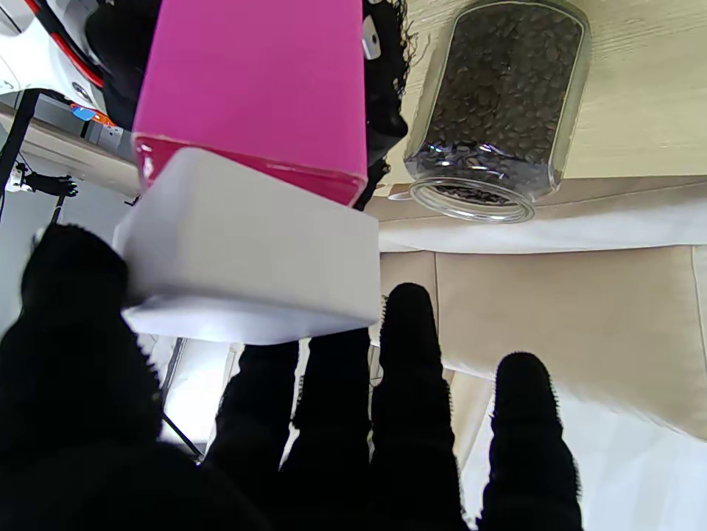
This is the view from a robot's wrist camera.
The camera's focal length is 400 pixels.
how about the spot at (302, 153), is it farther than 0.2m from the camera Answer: no
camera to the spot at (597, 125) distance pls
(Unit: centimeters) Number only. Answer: 42.8
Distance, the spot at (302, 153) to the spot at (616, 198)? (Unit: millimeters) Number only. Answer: 614
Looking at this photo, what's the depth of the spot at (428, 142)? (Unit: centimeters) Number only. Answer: 30.2
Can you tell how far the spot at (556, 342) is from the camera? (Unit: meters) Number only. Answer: 0.575
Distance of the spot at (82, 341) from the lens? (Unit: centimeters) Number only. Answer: 6.0
